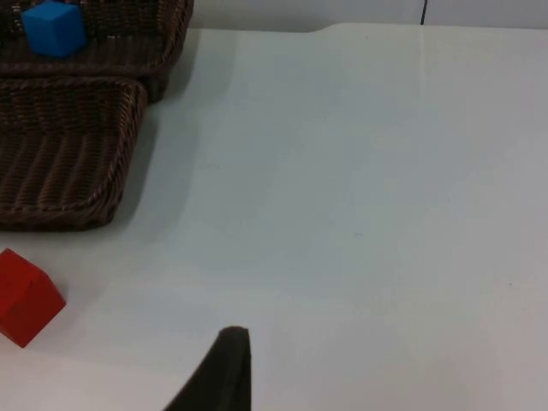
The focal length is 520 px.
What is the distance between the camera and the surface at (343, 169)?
The camera sees the surface at (343, 169) at a depth of 0.548 m.
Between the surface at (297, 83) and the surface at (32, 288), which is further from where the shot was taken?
Of the surface at (32, 288) and the surface at (297, 83), the one with the larger depth is the surface at (297, 83).
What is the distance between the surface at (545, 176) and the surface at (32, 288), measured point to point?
A string stretched from the surface at (545, 176) to the surface at (32, 288) would measure 0.486 m.
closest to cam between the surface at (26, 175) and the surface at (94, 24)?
Between the surface at (94, 24) and the surface at (26, 175), the nearer to the camera turns out to be the surface at (26, 175).
